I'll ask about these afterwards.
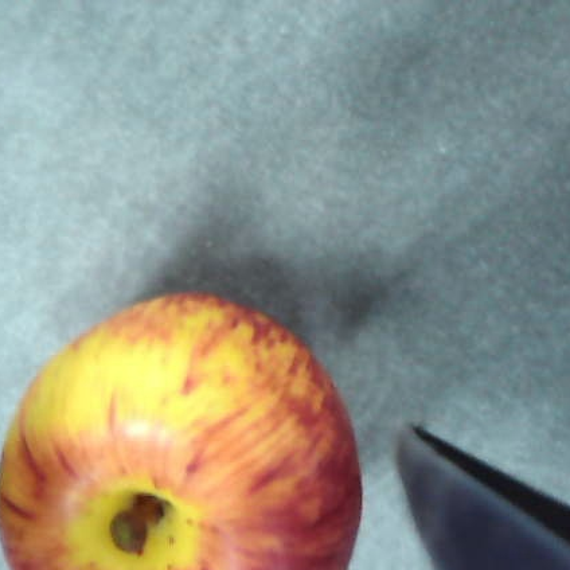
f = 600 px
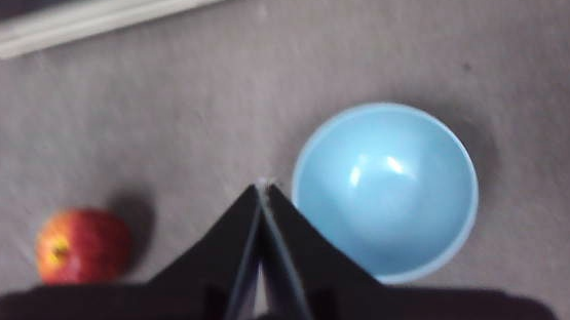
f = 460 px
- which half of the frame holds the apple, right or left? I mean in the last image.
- Left
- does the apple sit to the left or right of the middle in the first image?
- Left
